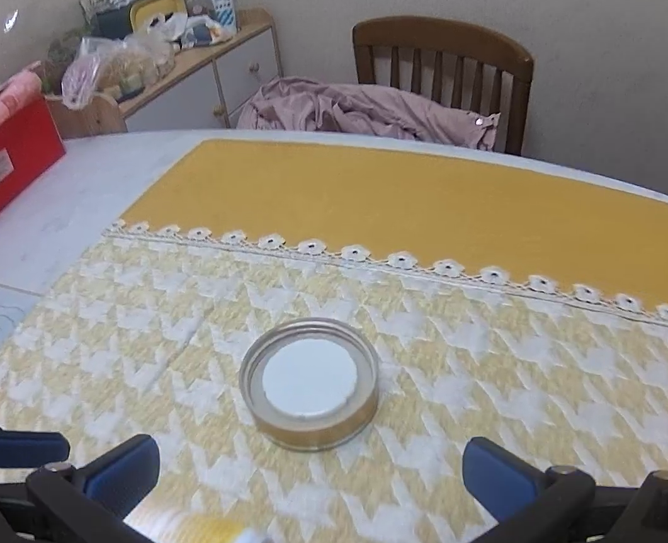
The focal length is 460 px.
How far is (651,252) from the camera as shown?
0.334 meters

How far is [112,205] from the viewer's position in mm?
468

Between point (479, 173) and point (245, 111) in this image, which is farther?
point (245, 111)

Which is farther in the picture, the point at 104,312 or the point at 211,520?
the point at 104,312

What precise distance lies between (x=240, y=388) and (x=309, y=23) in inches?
41.21

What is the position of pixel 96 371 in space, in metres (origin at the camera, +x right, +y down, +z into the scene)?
(-0.166, 0.066, 0.292)

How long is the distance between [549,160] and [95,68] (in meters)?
1.010

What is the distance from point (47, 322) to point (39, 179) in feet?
1.134

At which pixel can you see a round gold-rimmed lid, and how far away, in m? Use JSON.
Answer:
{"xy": [308, 383], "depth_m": 0.247}

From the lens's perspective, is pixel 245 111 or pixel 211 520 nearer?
pixel 211 520

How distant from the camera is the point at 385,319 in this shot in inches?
12.01

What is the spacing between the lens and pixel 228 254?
37.3 centimetres

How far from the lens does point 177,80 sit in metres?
0.754

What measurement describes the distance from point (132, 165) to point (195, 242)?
0.225m

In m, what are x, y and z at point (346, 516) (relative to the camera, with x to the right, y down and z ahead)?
(0.007, 0.119, 0.208)

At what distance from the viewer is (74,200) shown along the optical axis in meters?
0.496

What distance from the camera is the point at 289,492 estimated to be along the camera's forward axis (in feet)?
0.720

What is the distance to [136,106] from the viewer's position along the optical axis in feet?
2.185
